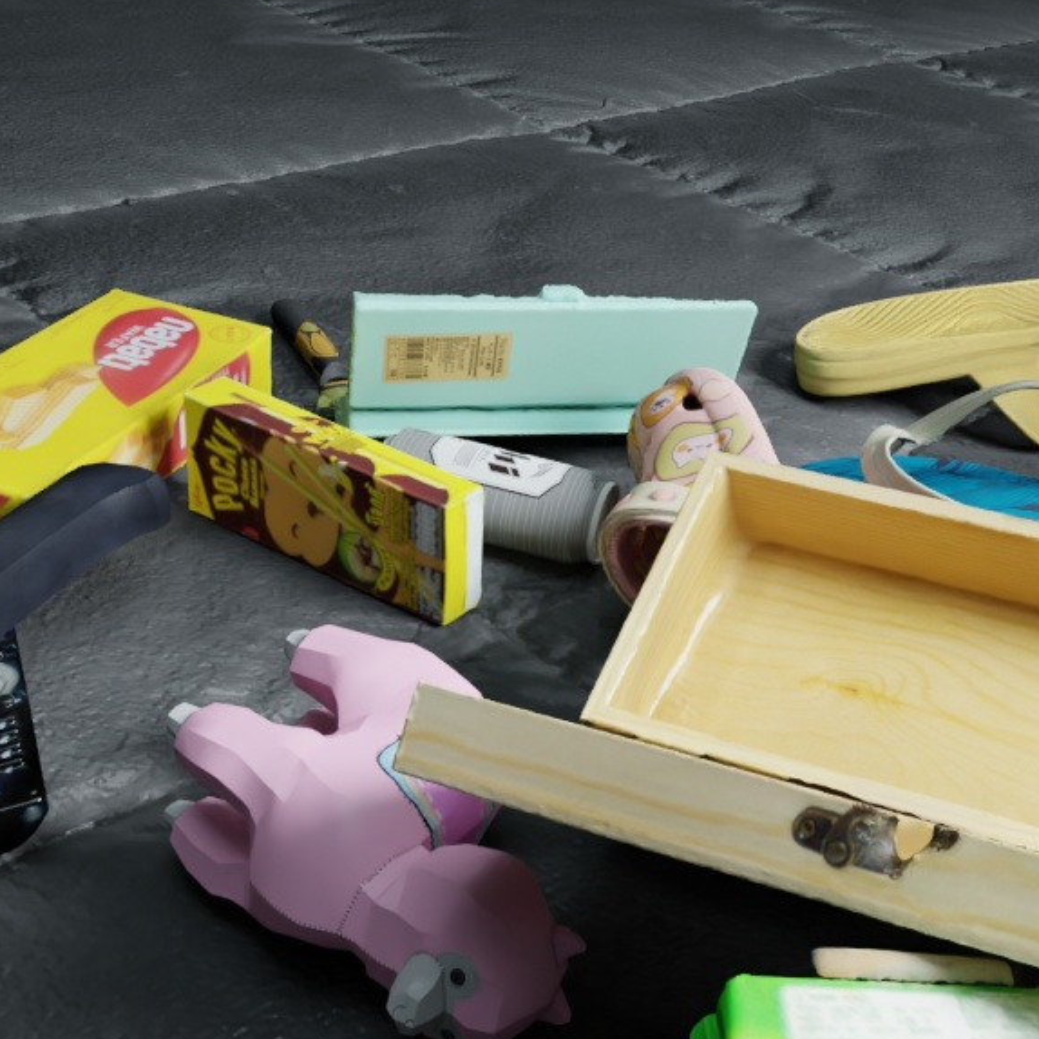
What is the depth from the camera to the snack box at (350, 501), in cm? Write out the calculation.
Edges: (182, 436), (482, 567)
True size across the view ≈ 14.2 cm
Size in the image = √((482 - 182)² + (567 - 436)²) = 327 px
Focal length ≈ 1660 px
Distance from the camera = focal length · true size / size in the image = 1660 · 14.2 / 327 = 72.1 cm
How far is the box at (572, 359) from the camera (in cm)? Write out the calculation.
Edges: (348, 361), (742, 359)
True size across the view ≈ 18.9 cm
Size in the image = √((742 - 348)² + (361 - 359)²) = 394 px
Distance from the camera = focal length · true size / size in the image = 1660 · 18.9 / 394 = 79.6 cm
